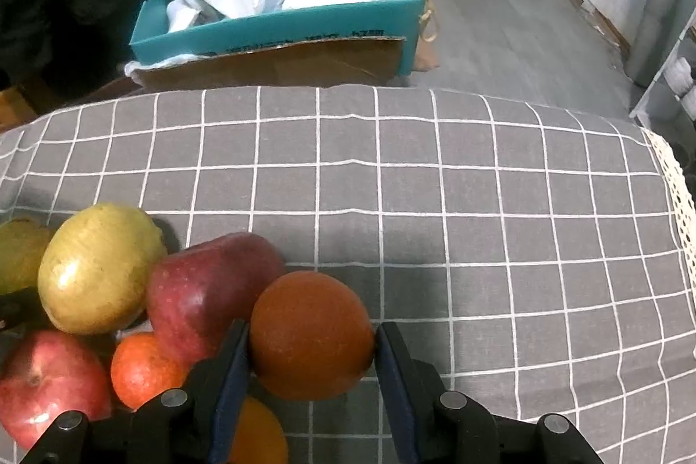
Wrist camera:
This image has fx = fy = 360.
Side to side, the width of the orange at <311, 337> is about 38 mm.
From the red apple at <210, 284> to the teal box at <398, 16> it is 371 mm.
